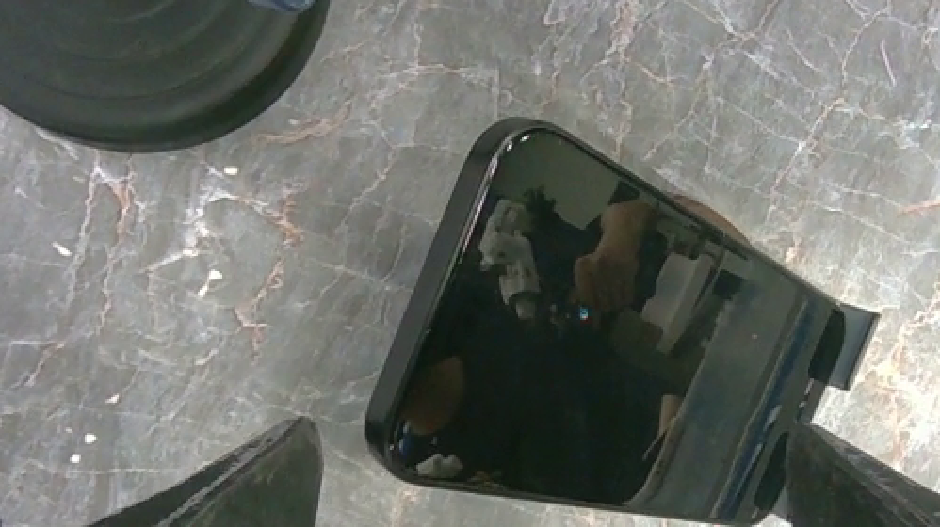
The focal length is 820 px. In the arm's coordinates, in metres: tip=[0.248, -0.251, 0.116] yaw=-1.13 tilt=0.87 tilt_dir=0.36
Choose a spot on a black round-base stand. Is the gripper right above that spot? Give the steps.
Black round-base stand: pixel (78, 44)
Spot straight below the gripper: (548, 434)
Gap right in the image ≈ -0.123 m
Gap up in the image ≈ 0.101 m
Image right, in the arm's axes = (cos(yaw), sin(yaw)) = (cos(-1.13), sin(-1.13)) = (0.427, -0.904)
Image up, in the arm's axes = (-sin(yaw), cos(yaw)) = (0.904, 0.427)
Move = gap right × image right + gap up × image up = -0.123 × (0.427, -0.904) + 0.101 × (0.904, 0.427) = (0.039, 0.154) m
Goal = tip + move = (0.248, -0.251) + (0.039, 0.154) = (0.287, -0.097) m
Distance to move = √(0.039² + 0.154²) = 0.159 m
Lined up (within 0.02 m)? 0.159 ≥ 0.02, so no
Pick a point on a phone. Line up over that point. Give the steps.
Phone: pixel (584, 341)
Spot straight below the gripper: (548, 434)
Gap right in the image ≈ 0.007 m
Gap up in the image ≈ 0.019 m
Image right, in the arm's axes = (cos(yaw), sin(yaw)) = (cos(-1.13), sin(-1.13)) = (0.427, -0.904)
Image up, in the arm's axes = (-sin(yaw), cos(yaw)) = (0.904, 0.427)
Move = gap right × image right + gap up × image up = 0.007 × (0.427, -0.904) + 0.019 × (0.904, 0.427) = (0.020, 0.002) m
Goal = tip + move = (0.248, -0.251) + (0.020, 0.002) = (0.268, -0.249) m
Distance to move = √(0.020² + 0.002²) = 0.02010 m
Already lined up (within 0.02 m)? 0.02010 ≥ 0.02, so no
